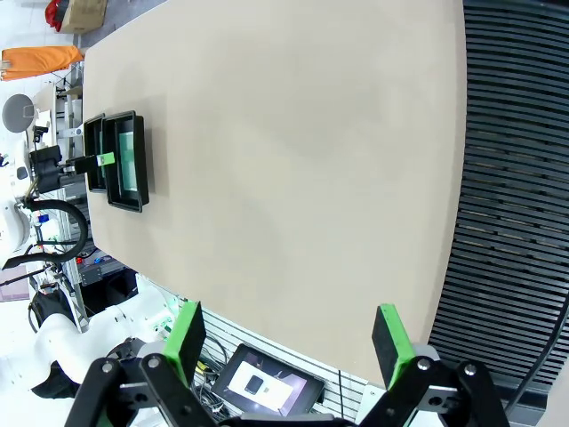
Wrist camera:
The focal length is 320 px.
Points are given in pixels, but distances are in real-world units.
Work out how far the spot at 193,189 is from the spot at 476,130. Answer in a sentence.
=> distance from the spot at 193,189 to the spot at 476,130 is roughly 43.6 centimeters
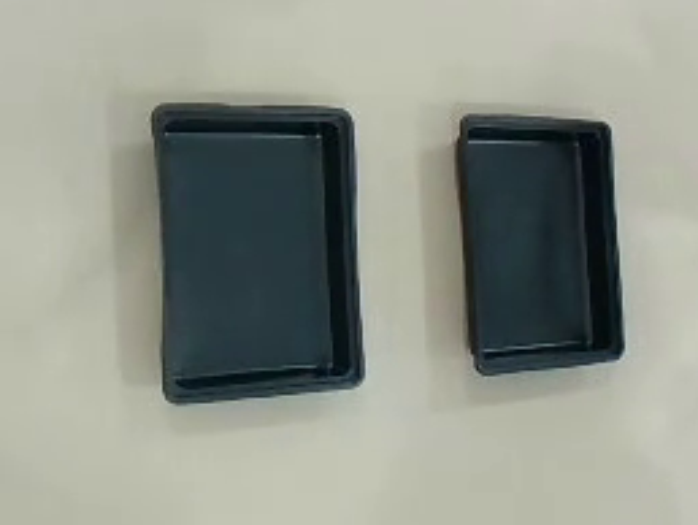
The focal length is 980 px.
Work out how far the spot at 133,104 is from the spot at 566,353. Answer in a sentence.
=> distance from the spot at 133,104 to the spot at 566,353 is roughly 36.7 centimeters
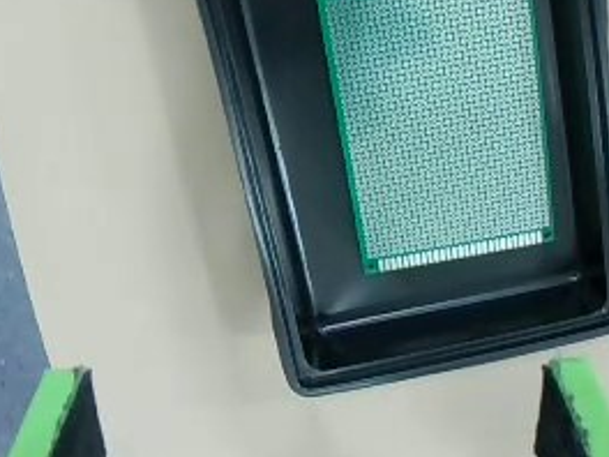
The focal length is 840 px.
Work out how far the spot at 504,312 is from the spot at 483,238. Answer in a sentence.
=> distance from the spot at 504,312 to the spot at 483,238 is roughly 3.2 centimeters
